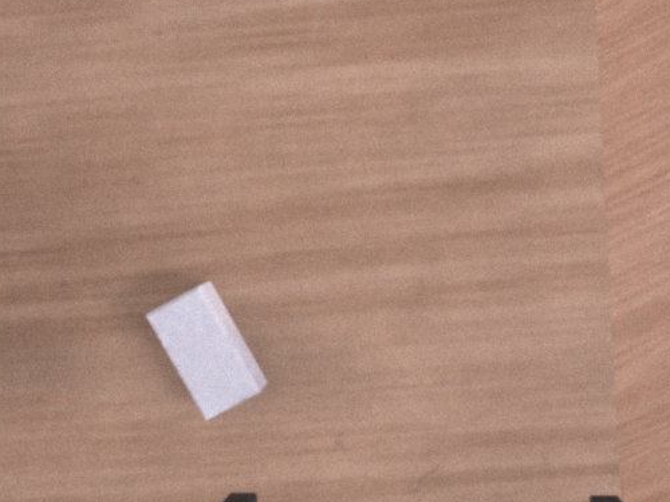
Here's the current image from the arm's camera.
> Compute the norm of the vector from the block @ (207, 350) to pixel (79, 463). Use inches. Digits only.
2.4
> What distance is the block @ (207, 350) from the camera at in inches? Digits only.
7.1
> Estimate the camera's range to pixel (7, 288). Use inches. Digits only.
7.8
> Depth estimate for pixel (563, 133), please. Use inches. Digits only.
6.9
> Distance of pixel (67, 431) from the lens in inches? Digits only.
7.9
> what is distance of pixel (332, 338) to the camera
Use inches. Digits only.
7.4
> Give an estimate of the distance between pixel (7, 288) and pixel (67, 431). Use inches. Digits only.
1.9
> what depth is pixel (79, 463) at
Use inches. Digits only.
7.9
